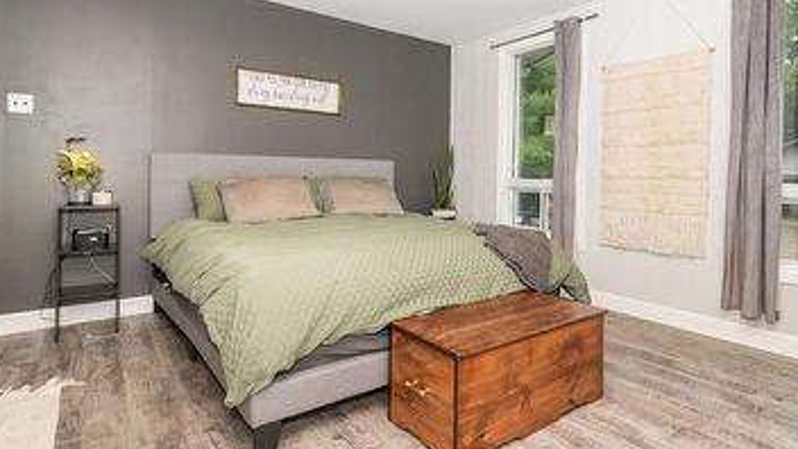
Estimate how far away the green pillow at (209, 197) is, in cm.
324.9
